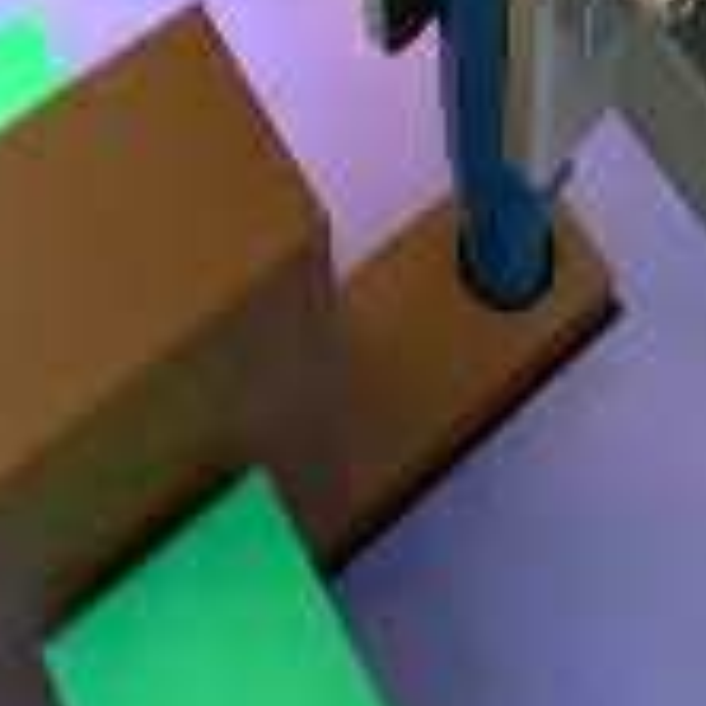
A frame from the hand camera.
am i right that the point at [117, 601] is further from camera than the point at [524, 696] No
am i right that the point at [372, 206] is further from camera than the point at [276, 556] Yes
am i right that the brown-olive box at [22, 372] is further from camera than the point at [397, 28] No
am i right that the point at [85, 620] is further from camera than the point at [569, 480] No
Checking: how far is the brown-olive box at [22, 372] from the point at [569, 480], in millimetres? Digits only. 107
Now find how far the point at [397, 28] is from the point at [276, 556]. Answer in millimetres. Digits only. 62
